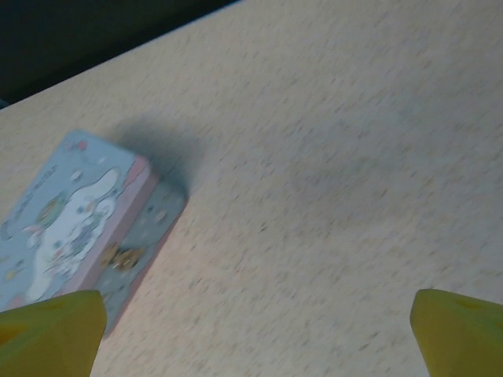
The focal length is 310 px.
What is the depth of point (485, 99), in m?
0.275
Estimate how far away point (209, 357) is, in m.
0.261
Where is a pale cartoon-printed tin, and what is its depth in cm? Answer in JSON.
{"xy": [89, 224], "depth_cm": 26.3}
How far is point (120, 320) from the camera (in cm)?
30.1
